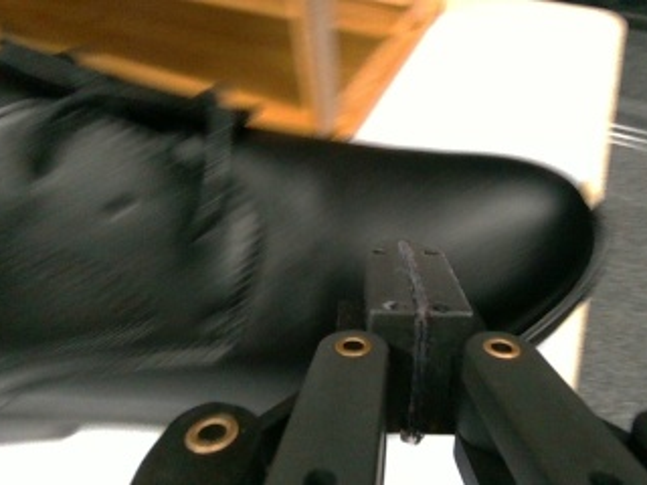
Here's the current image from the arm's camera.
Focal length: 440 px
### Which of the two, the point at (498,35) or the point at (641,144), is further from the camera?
Probably the point at (641,144).

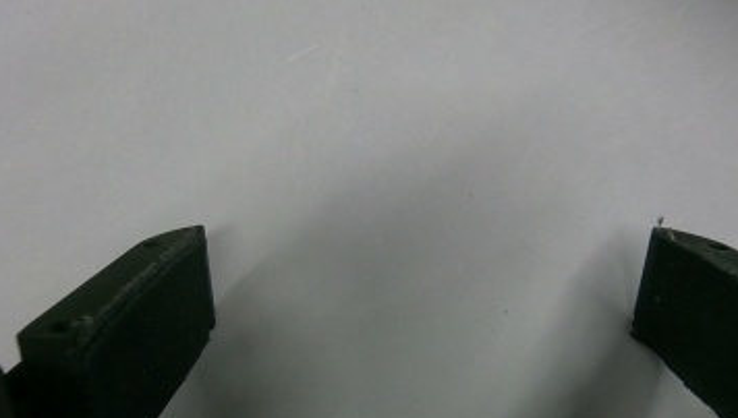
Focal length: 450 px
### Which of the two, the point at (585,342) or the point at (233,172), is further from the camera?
Probably the point at (233,172).

